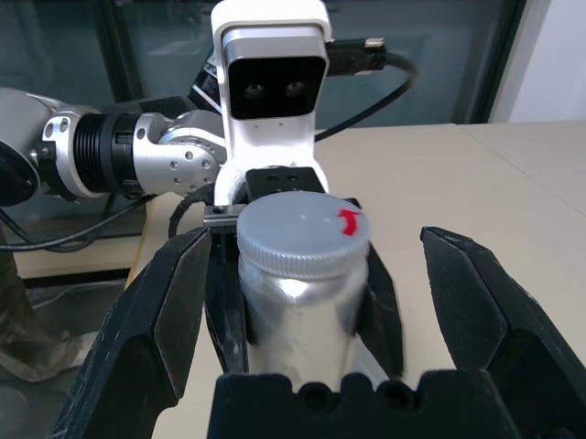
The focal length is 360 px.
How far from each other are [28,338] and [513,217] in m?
1.074

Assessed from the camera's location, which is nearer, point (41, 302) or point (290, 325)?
point (290, 325)

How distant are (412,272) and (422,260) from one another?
2.8 centimetres

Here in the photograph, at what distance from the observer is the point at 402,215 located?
51.8 centimetres

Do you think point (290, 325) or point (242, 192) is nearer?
point (290, 325)

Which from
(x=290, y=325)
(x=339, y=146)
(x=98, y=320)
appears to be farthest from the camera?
(x=98, y=320)

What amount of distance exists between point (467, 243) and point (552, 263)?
421mm

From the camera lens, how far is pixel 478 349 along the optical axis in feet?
0.281

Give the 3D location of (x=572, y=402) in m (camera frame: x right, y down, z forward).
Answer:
(0.051, 0.033, 0.063)

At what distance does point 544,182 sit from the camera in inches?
23.85

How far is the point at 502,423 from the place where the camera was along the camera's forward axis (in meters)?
0.054

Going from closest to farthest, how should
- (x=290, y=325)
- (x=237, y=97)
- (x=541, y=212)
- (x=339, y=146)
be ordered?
1. (x=290, y=325)
2. (x=237, y=97)
3. (x=541, y=212)
4. (x=339, y=146)

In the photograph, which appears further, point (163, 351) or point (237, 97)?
point (237, 97)

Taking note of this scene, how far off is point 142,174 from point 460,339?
0.226 m

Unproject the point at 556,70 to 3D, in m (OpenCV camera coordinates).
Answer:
(1.147, -0.630, 1.503)

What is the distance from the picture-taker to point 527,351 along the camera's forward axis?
74 millimetres

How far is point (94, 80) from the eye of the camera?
115.5 centimetres

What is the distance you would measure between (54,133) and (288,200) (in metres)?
0.192

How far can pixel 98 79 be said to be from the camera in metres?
1.151

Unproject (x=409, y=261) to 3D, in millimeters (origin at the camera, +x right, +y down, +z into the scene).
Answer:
(148, 50, 430)

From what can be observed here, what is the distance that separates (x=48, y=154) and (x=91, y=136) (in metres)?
0.033

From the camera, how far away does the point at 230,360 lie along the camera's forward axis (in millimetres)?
137

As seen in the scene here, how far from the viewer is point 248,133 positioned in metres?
0.218
